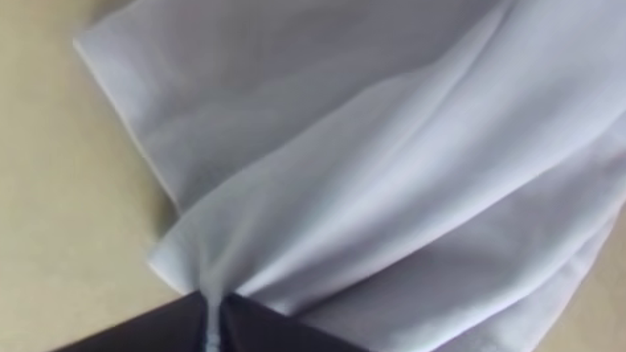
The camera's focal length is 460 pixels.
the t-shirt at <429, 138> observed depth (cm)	14.3
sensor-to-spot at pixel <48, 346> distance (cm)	11.0
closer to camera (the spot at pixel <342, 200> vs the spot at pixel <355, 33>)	spot at pixel <342, 200>
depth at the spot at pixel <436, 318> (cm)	13.5
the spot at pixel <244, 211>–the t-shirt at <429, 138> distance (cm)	6.3
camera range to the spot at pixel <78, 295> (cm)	11.5
